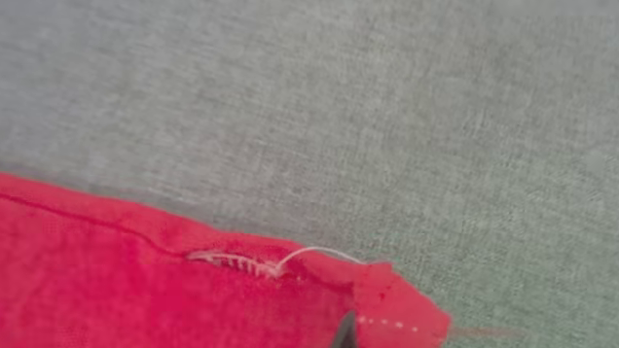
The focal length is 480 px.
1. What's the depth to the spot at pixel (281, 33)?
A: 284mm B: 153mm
B
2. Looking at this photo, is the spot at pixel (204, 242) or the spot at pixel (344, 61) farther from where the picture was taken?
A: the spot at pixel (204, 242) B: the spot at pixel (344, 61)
B
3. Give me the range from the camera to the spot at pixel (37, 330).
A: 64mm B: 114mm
B
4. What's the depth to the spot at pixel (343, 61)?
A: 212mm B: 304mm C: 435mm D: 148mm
D
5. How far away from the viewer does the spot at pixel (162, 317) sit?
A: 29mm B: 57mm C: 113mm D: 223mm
C
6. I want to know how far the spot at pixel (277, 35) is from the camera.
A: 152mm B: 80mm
A
